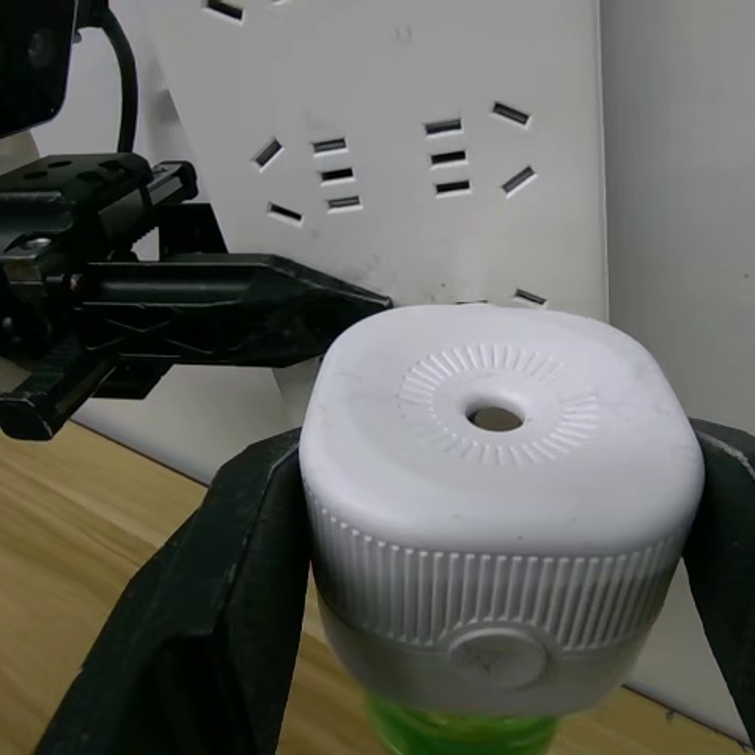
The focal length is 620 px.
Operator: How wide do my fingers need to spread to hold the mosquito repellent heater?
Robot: ~1.9 inches
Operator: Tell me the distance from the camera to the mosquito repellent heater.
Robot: ~3.0 inches
